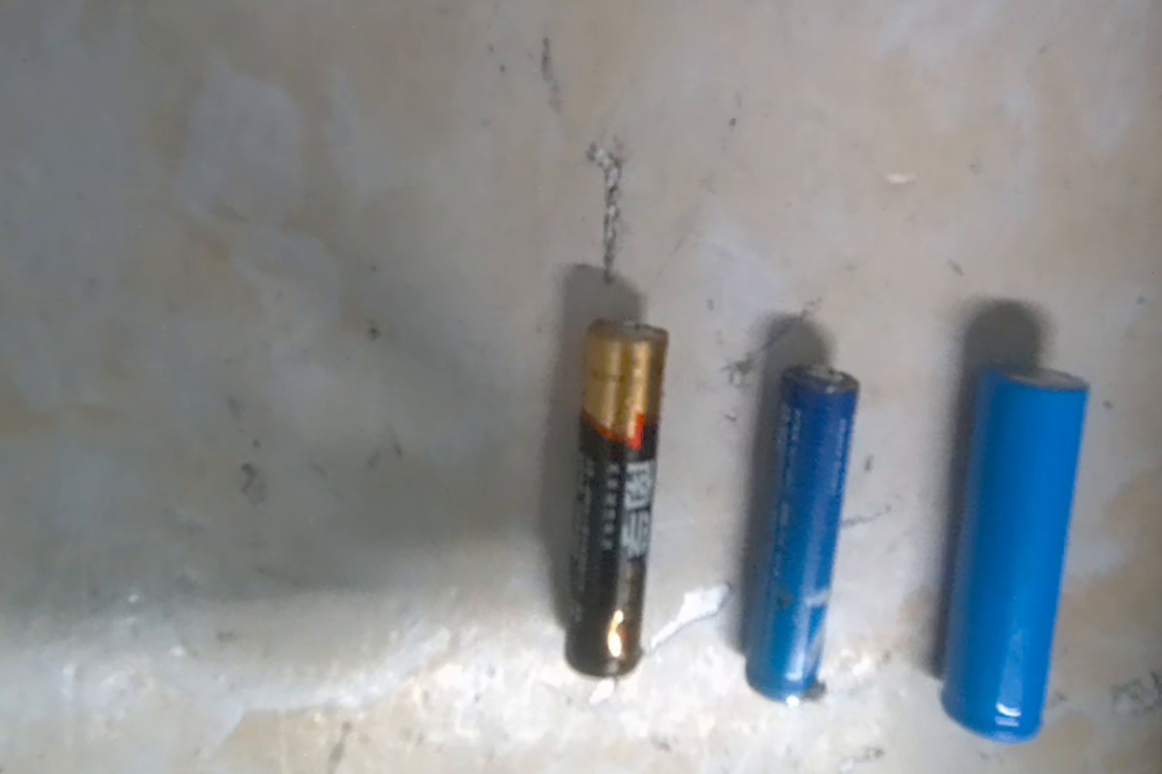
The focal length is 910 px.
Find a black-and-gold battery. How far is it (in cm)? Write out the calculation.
Pixel: (616, 503)
Edges: (597, 677), (626, 321)
Apparent span = √((626 − 597)² + (677 − 321)²) = 357 px
Physical span ≈ 4.4 cm
Depth = focal length × physical span ÷ apparent span = 910 × 4.4 ÷ 357 = 11.2 cm
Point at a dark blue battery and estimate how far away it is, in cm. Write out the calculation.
Pixel: (800, 538)
Edges: (774, 698), (820, 367)
Apparent span = √((820 − 774)² + (698 − 367)²) = 334 px
Physical span ≈ 4.3 cm
Depth = focal length × physical span ÷ apparent span = 910 × 4.3 ÷ 334 = 11.7 cm
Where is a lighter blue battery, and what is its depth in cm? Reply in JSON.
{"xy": [1013, 549], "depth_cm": 12.4}
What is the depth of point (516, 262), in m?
0.115
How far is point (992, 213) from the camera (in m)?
0.127
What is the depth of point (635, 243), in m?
0.118
